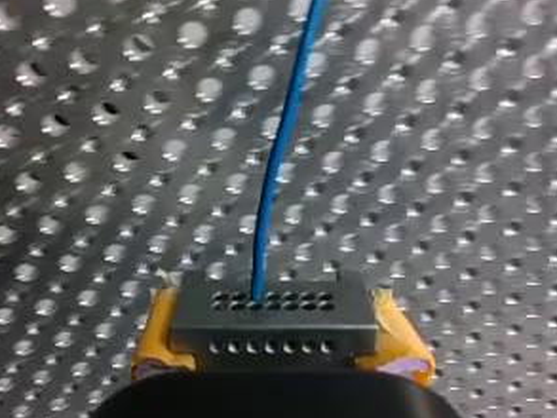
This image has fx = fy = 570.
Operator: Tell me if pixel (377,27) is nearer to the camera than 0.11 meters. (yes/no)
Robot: No
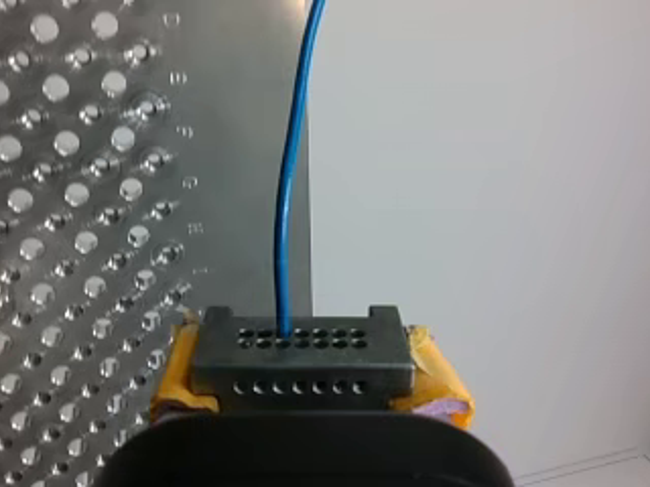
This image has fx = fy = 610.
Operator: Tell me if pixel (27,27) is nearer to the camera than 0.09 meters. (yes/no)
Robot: No
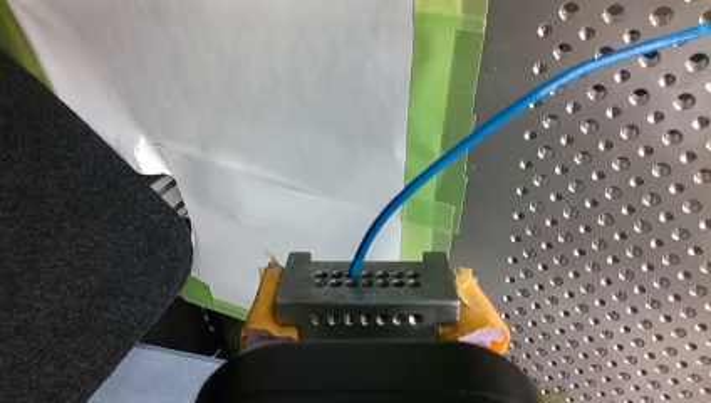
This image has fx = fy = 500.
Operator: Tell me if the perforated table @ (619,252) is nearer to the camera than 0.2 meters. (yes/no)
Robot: No
